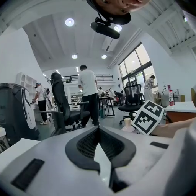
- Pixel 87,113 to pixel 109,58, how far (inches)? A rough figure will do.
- 311 inches
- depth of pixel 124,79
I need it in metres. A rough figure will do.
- 6.00 metres
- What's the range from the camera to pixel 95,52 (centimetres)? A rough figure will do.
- 546 centimetres
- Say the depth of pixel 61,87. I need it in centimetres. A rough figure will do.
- 74 centimetres
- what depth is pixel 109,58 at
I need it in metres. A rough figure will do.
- 6.60 metres
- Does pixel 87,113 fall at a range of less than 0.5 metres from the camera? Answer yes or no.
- no
